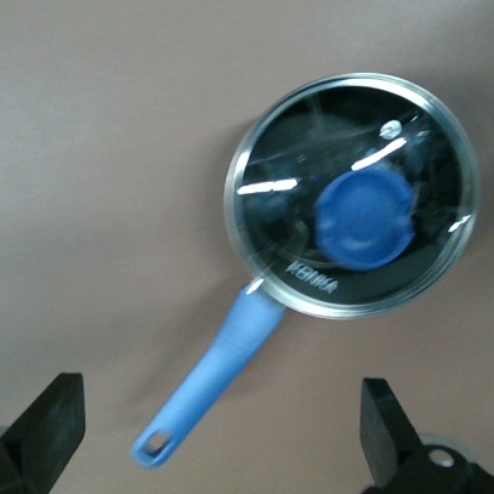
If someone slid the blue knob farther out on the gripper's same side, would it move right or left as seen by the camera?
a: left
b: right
b
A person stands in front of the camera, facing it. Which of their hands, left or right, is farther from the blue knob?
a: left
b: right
b
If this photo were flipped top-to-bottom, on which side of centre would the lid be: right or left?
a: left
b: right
b
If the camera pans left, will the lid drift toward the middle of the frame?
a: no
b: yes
a
